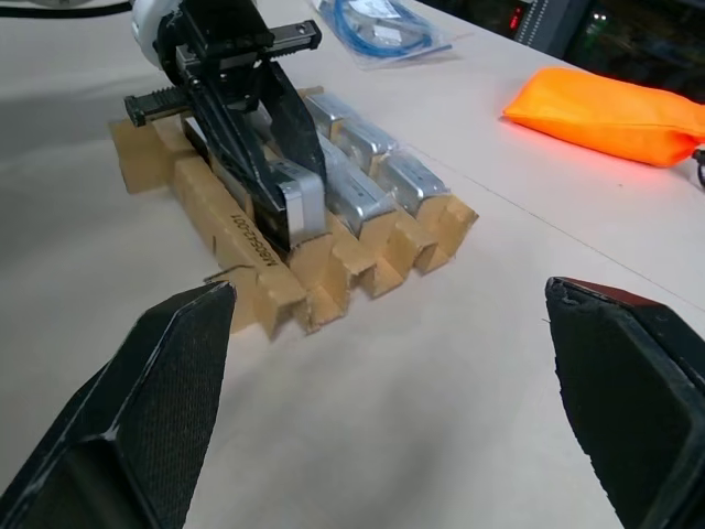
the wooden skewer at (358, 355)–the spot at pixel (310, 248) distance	Not in frame
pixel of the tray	(255, 271)
